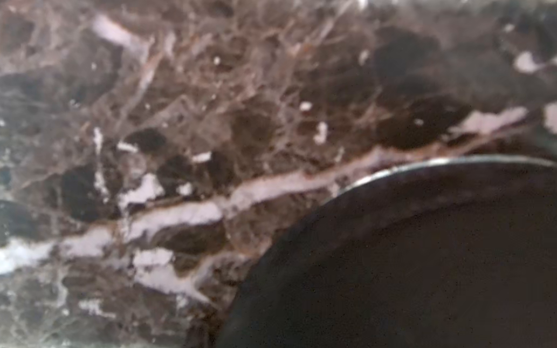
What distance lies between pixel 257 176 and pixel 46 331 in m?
0.06

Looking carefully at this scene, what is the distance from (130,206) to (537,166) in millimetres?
78

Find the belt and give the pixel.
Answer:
(472, 310)

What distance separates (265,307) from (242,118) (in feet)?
0.11

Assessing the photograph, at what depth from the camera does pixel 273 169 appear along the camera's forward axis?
70mm

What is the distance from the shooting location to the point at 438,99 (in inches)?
2.68

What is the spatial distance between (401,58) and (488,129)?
0.070ft

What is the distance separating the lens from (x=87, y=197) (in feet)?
0.22

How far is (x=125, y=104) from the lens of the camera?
60 millimetres

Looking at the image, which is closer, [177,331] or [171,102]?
[171,102]

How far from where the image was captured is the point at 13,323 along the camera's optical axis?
8.0 centimetres

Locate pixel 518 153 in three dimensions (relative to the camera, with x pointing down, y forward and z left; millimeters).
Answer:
(-4, 75, -44)

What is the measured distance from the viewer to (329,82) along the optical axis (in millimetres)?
64

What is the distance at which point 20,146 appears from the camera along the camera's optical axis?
61 mm

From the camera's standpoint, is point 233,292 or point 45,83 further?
point 233,292

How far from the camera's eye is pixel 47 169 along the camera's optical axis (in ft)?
0.21

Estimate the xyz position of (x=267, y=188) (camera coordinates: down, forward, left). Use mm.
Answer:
(2, 72, 3)
